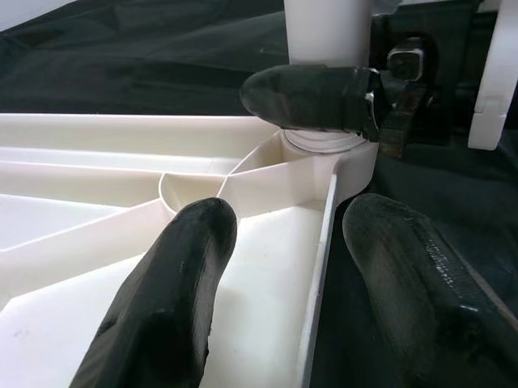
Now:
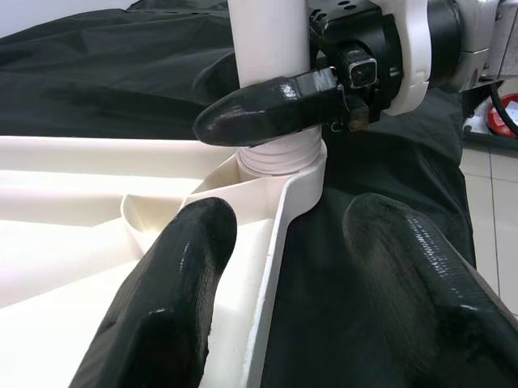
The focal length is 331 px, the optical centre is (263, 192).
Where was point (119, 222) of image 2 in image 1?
[157, 203]
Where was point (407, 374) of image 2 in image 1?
on the gripper
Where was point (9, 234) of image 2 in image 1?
[46, 212]
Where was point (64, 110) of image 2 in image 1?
[98, 85]
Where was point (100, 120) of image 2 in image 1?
[134, 95]
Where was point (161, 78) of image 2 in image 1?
[196, 49]
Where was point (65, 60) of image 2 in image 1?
[98, 35]
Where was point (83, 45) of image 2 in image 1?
[116, 20]
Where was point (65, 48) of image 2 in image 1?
[99, 23]
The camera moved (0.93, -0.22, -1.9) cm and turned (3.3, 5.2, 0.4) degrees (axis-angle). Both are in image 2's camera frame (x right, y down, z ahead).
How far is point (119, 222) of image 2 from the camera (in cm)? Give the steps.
Same point in image 1: (157, 203)
Lens distortion: small
Without the rotation = (157, 203) rotated by (-3.3, -5.2, -0.4) degrees = (122, 224)
Shift in x = 122 - 119 = 3 px, too small to triangulate
Depth by eye ~ 18.3 cm
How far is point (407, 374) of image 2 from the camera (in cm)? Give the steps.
Same point in image 1: it moves with the camera, so can't triangulate
Depth by eye ~ 6.7 cm
